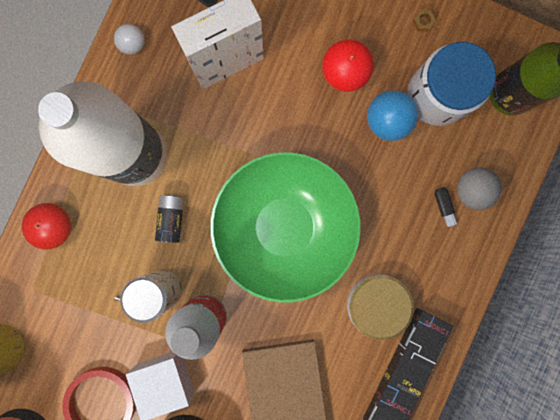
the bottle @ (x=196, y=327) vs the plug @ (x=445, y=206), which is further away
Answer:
The plug.
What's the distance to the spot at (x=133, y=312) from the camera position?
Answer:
705 mm.
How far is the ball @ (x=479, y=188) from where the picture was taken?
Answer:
794 mm.
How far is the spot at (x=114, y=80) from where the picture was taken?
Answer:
848 mm.
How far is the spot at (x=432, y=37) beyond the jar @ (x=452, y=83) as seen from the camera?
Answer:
114 mm.
